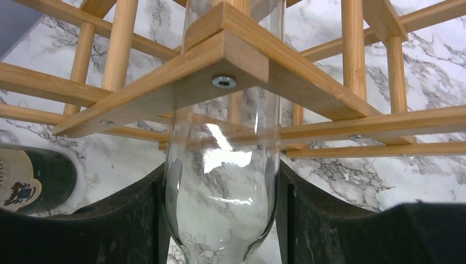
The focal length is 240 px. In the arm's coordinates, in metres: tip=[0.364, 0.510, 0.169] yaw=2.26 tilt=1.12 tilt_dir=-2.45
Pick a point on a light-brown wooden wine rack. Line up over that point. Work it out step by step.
Light-brown wooden wine rack: pixel (231, 60)
Where the gripper would land: (225, 163)
Gap right in the image ≈ 0.006 m
Gap up in the image ≈ 0.016 m
Image right, in the arm's axes = (cos(yaw), sin(yaw)) = (cos(2.26), sin(2.26)) = (-0.636, 0.772)
Image up, in the arm's axes = (-sin(yaw), cos(yaw)) = (-0.772, -0.636)
Move = gap right × image right + gap up × image up = 0.006 × (-0.636, 0.772) + 0.016 × (-0.772, -0.636) = (-0.016, -0.006) m
New position = tip + move = (0.364, 0.510) + (-0.016, -0.006) = (0.348, 0.504) m
Length of the move = √((-0.016)² + (-0.006)²) = 0.017 m
Lined up before moving (within 0.02 m)? 0.017 < 0.02, so yes
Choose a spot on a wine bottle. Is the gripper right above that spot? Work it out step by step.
Wine bottle: pixel (226, 187)
Where the gripper would land: (225, 163)
Gap right in the image ≈ 0.002 m
Gap up in the image ≈ -0.016 m
Image right, in the arm's axes = (cos(yaw), sin(yaw)) = (cos(2.26), sin(2.26)) = (-0.636, 0.772)
Image up, in the arm's axes = (-sin(yaw), cos(yaw)) = (-0.772, -0.636)
Move = gap right × image right + gap up × image up = 0.002 × (-0.636, 0.772) + (-0.016) × (-0.772, -0.636) = (0.011, 0.012) m
New position = tip + move = (0.364, 0.510) + (0.011, 0.012) = (0.375, 0.522) m
Length of the move = √(0.011² + 0.012²) = 0.016 m
Lined up (within 0.02 m)? 0.016 < 0.02, so yes
